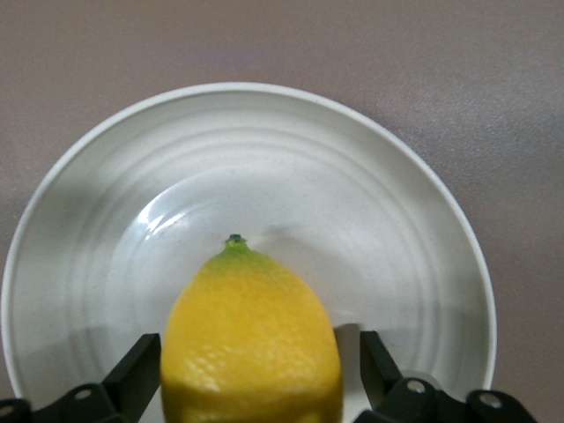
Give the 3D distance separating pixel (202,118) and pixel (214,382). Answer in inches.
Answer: Roughly 3.7 in
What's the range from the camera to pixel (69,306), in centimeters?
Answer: Roughly 15.0 cm
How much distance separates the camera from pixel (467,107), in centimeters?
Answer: Roughly 14.7 cm
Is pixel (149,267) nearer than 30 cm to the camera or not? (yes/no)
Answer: Yes
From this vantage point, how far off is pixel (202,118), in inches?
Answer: Roughly 5.3 in
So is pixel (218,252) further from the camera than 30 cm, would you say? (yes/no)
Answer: No
